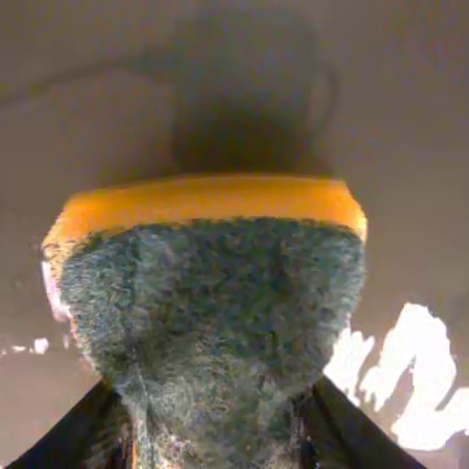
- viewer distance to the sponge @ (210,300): 6.8 centimeters.
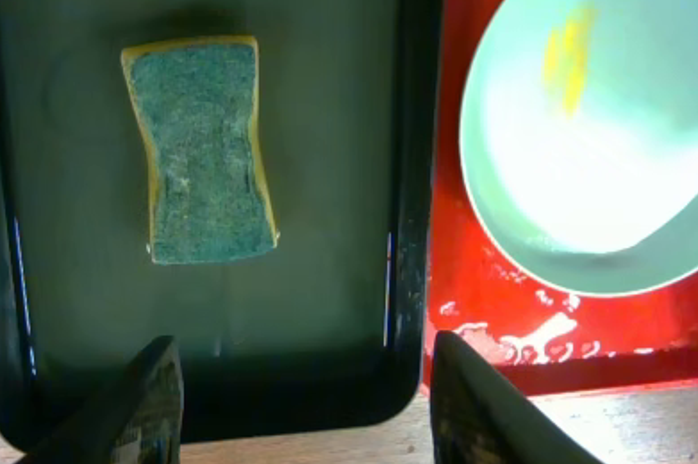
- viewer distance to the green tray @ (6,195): 25.1 centimeters.
